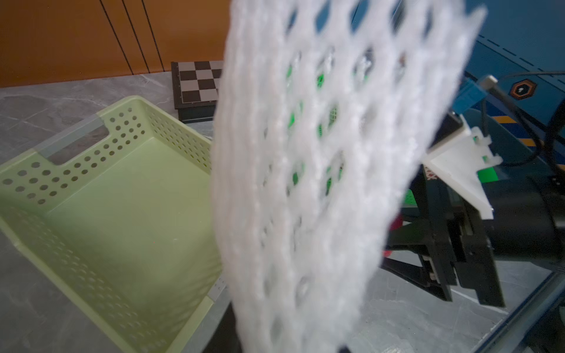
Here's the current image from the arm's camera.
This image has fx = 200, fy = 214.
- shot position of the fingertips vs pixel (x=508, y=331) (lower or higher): higher
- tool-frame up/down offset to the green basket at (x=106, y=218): 10.0 centimetres down
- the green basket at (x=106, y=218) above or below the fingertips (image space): above
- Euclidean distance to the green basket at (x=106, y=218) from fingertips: 31.9 centimetres
